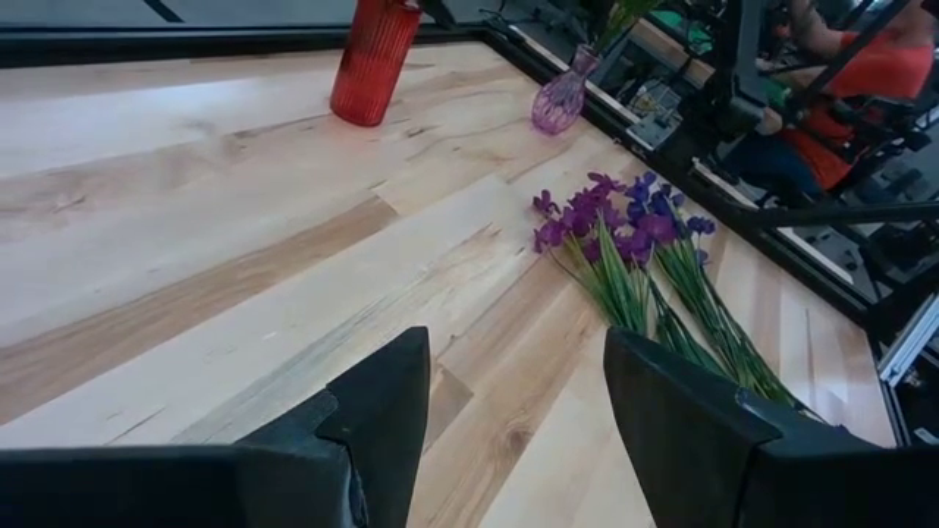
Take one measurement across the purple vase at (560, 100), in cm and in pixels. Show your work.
Physical span ≈ 10.9 cm
Endpoints: (537, 128), (598, 58)
Apparent span = √((598 − 537)² + (128 − 58)²) = 93 px
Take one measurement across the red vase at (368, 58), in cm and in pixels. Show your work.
Physical span ≈ 5.0 cm
Endpoints: (343, 51), (401, 68)
Apparent span = √((401 − 343)² + (68 − 51)²) = 60 px
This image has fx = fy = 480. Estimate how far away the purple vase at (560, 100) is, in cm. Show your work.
Depth = focal length × physical span / apparent span = 480 × 10.9 / 93 = 56.3 cm
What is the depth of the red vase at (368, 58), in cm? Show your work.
Depth = focal length × physical span / apparent span = 480 × 5.0 / 60 = 40.0 cm
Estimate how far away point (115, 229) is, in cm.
26.1
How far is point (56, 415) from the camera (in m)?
0.194
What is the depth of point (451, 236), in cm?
39.0
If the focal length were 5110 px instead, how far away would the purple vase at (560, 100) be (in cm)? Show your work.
Depth = focal length × physical span / apparent span = 5110 × 10.9 / 93 = 598.9 cm
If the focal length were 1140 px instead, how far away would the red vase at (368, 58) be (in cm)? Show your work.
Depth = focal length × physical span / apparent span = 1140 × 5.0 / 60 = 95.0 cm
